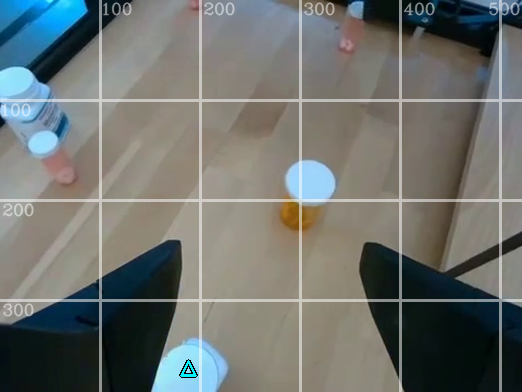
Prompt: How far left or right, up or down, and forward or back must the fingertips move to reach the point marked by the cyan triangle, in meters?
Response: left by 0.043, then down by 0.123, then forward by 0.077

